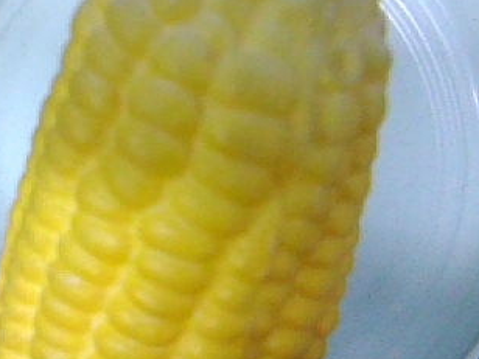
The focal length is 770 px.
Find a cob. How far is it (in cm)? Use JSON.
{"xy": [179, 255], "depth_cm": 8.7}
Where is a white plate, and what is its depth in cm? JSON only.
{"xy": [451, 215], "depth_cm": 24.9}
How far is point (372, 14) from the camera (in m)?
0.084
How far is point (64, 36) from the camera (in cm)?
24.3
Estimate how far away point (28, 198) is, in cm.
9.7
